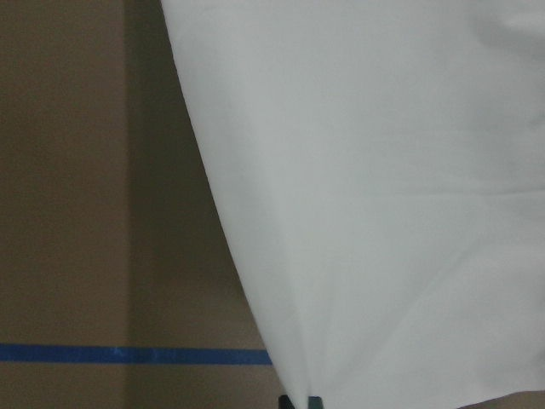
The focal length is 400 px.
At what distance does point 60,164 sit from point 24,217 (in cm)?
3.4

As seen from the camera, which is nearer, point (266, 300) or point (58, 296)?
point (266, 300)

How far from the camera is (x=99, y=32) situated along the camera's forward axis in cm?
21.5

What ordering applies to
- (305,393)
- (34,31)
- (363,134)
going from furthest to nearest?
(363,134), (34,31), (305,393)

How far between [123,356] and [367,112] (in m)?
0.22

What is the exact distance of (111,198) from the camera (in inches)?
8.87

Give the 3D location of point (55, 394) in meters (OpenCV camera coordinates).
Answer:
(-0.119, 0.103, 0.216)

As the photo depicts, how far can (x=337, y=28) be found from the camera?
265mm

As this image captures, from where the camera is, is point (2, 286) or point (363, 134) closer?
point (2, 286)

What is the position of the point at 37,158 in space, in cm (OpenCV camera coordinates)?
(-12.7, -2.6, 21.3)

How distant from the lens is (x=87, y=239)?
0.733 ft

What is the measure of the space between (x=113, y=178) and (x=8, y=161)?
0.174 ft

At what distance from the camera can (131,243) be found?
231 mm

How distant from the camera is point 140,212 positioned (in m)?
0.23

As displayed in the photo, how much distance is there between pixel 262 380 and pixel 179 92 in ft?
0.60

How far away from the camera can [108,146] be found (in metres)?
0.22

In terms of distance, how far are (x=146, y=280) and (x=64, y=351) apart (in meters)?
0.06

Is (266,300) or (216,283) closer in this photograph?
(266,300)

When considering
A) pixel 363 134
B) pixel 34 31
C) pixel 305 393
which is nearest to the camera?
pixel 305 393

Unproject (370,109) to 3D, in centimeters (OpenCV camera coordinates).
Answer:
(6.8, -6.8, 27.6)

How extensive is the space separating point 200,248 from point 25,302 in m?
0.10

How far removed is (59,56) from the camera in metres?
0.21

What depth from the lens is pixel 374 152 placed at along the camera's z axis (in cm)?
27.9
